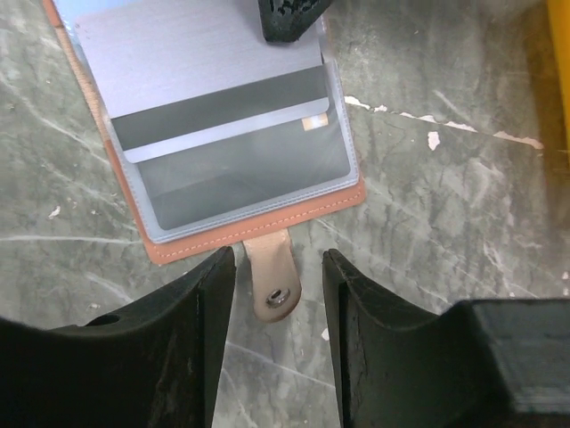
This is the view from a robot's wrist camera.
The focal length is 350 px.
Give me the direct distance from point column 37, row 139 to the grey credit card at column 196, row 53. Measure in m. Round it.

About 0.07 metres

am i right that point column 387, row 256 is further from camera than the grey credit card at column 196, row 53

Yes

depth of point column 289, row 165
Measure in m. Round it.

About 0.15 metres

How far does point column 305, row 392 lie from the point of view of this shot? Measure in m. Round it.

About 0.19 metres

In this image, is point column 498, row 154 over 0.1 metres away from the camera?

Yes

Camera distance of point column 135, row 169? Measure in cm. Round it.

About 14 centimetres

